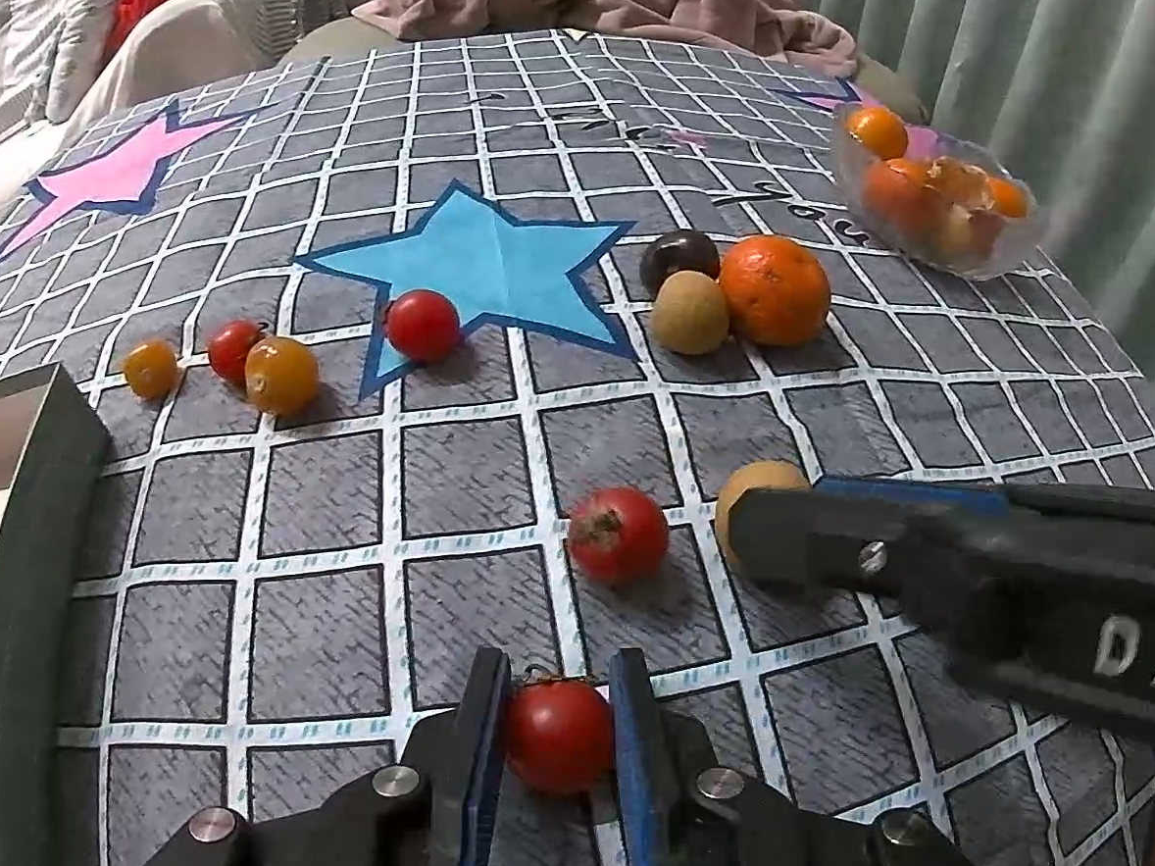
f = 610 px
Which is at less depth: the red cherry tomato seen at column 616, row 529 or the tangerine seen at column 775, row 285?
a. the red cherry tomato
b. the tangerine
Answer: a.
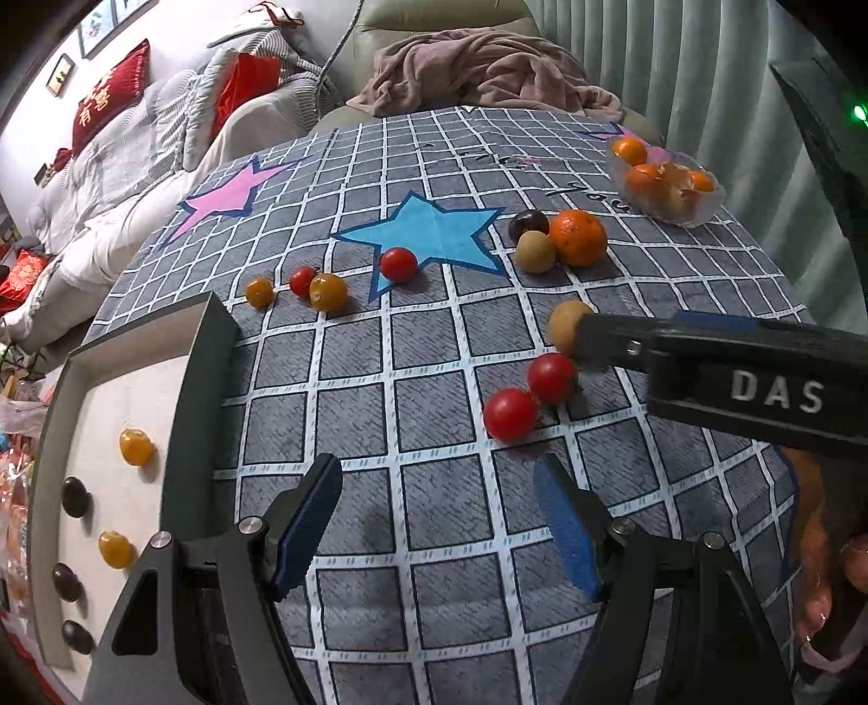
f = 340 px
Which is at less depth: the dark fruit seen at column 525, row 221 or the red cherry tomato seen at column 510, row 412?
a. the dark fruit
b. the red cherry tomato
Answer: b.
